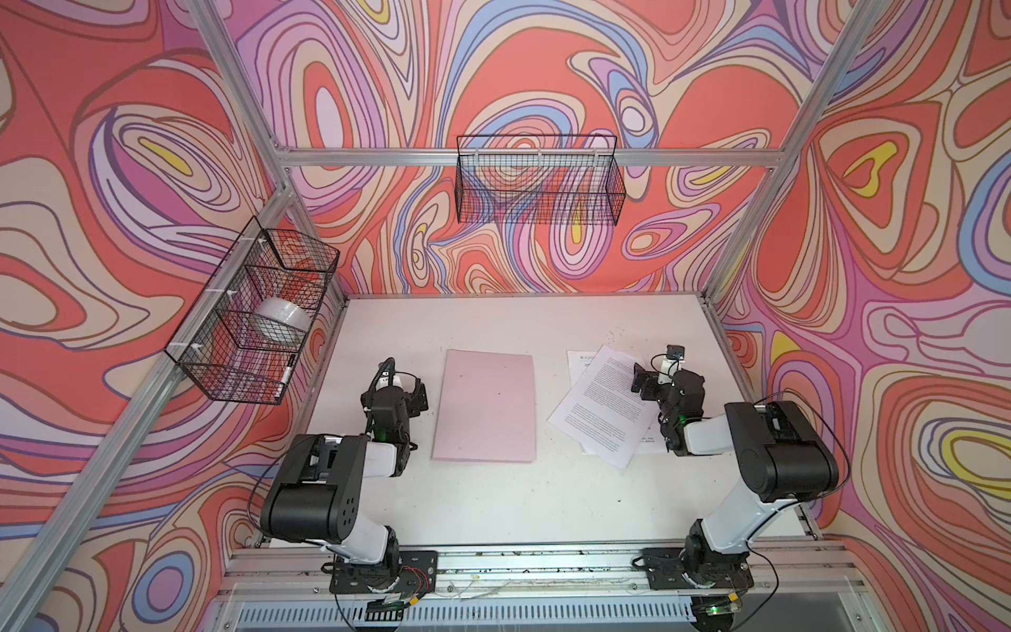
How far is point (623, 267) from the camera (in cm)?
121.3
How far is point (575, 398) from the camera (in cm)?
99.9
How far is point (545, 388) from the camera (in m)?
1.01
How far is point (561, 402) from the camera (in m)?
0.99
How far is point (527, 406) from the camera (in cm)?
97.1
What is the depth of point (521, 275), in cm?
122.9
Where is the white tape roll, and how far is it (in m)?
(279, 319), 0.730 m
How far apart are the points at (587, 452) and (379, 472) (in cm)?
48.1
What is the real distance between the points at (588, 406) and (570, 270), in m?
0.45
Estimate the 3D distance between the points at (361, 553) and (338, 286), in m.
0.86
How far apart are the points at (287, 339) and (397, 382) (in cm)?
22.9
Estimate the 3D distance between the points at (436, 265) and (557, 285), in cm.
39.2
